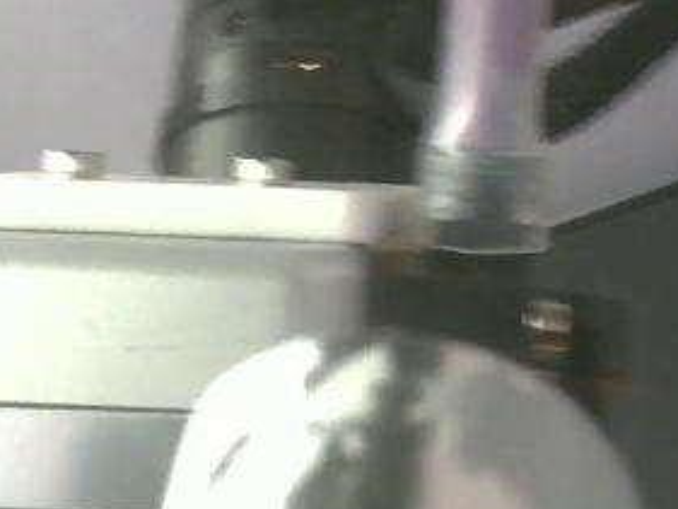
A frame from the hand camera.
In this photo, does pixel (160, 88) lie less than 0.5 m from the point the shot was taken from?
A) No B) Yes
A
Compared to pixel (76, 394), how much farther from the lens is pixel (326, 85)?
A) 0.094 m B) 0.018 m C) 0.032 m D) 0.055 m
A
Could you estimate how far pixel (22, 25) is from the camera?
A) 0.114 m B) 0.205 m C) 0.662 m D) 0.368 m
C
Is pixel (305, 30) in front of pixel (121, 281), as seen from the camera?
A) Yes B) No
B
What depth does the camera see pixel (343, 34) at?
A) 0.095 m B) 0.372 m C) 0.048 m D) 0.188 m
D
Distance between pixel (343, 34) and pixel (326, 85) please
0.011 m
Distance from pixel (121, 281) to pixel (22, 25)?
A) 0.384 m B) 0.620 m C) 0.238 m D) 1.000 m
B
